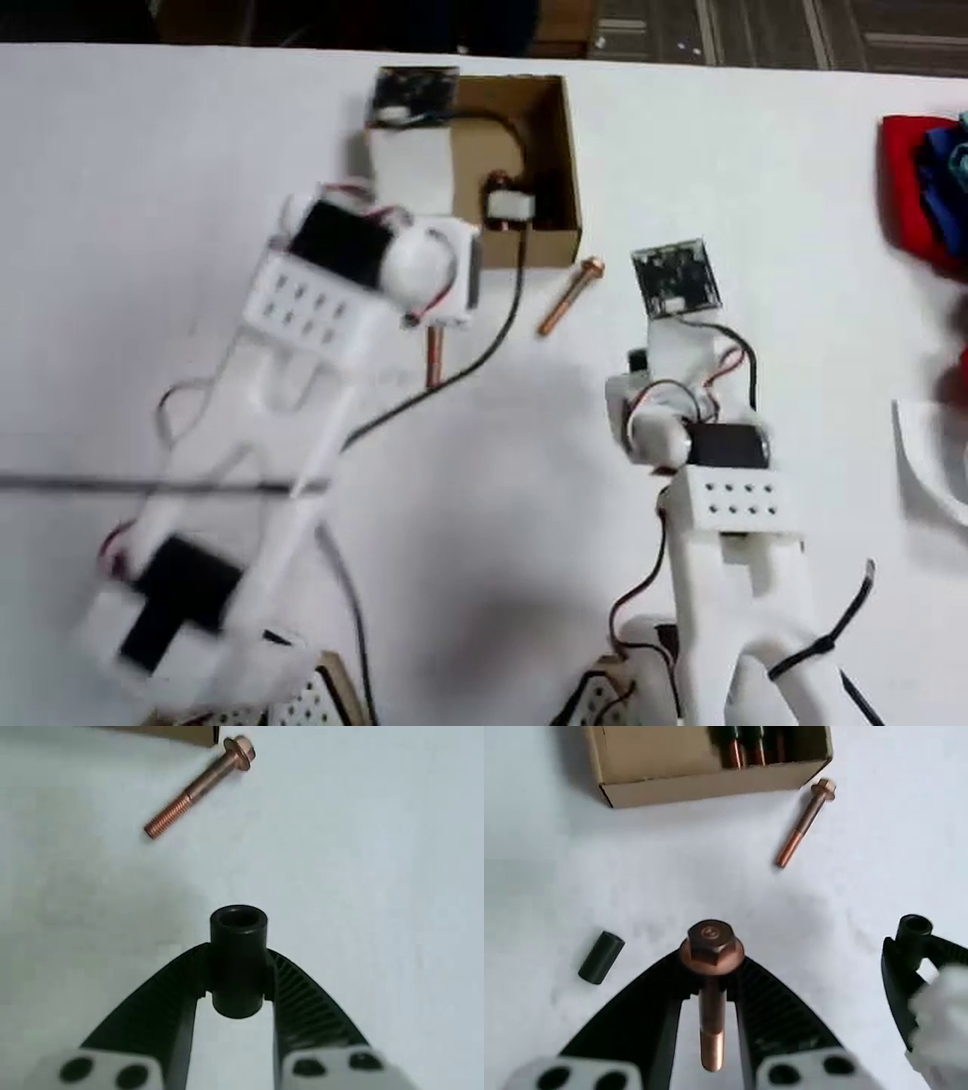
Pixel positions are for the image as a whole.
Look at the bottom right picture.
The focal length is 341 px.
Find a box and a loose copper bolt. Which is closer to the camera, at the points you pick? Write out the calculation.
Box: pixel (711, 779), depth ~ 22.1 cm
Loose copper bolt: pixel (805, 823), depth ~ 26.5 cm
Compare the depths: 22.1 < 26.5
Closer to the camera: box
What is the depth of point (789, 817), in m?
0.273
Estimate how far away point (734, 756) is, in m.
0.253
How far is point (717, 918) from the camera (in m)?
0.265
